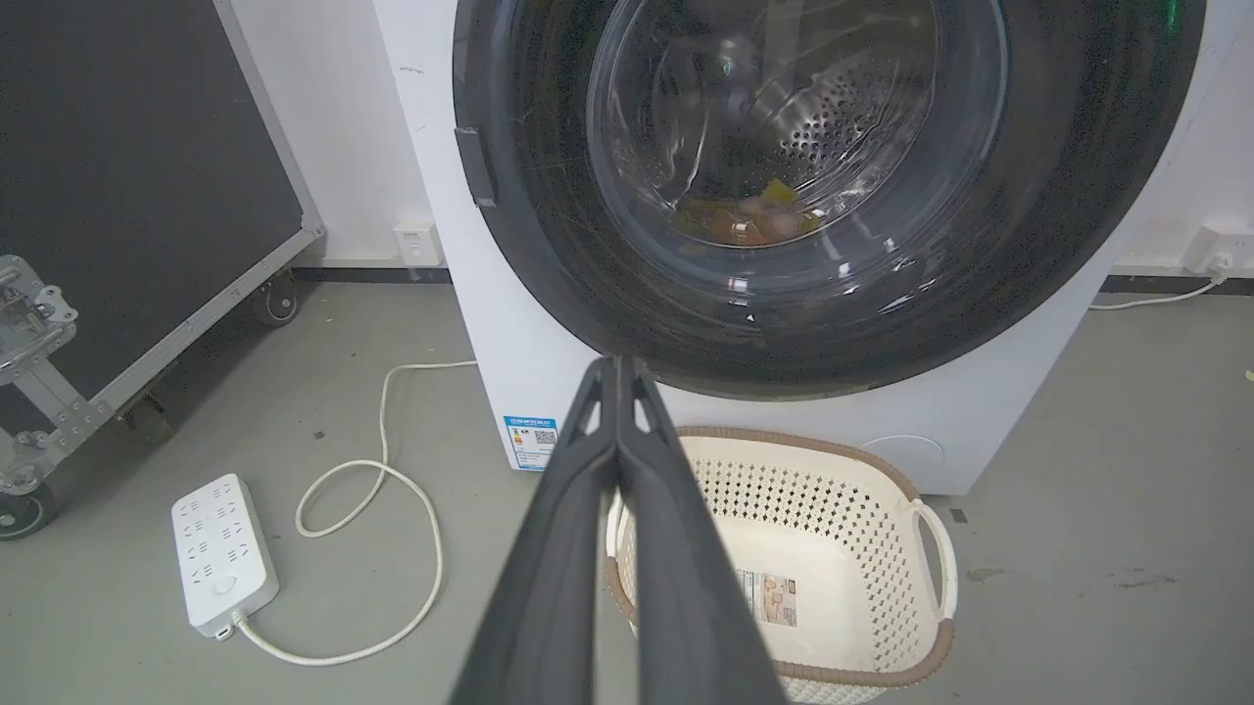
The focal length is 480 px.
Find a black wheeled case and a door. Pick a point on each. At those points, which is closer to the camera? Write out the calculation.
Black wheeled case: at (127, 197), depth ≈ 69.3 cm
Door: at (530, 225), depth ≈ 40.7 cm
Depths: 40.7 < 69.3
Closer to the camera: door
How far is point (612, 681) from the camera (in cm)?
48.6
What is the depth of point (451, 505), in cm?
67.8
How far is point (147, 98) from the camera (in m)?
0.71
